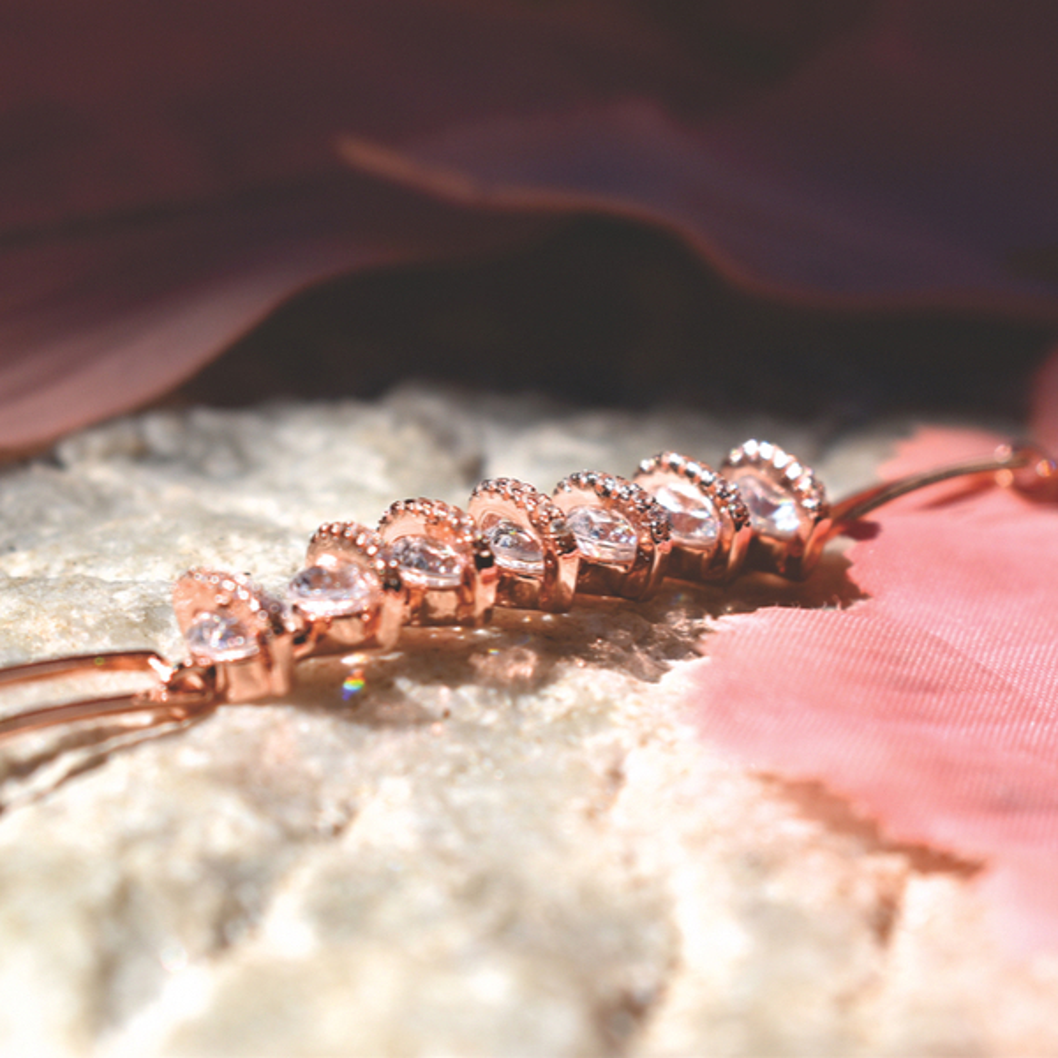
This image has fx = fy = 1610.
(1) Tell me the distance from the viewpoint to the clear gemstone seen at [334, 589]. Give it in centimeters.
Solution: 7 cm
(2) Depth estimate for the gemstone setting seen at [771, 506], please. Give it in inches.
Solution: 3 in
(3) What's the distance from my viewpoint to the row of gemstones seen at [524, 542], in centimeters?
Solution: 7 cm
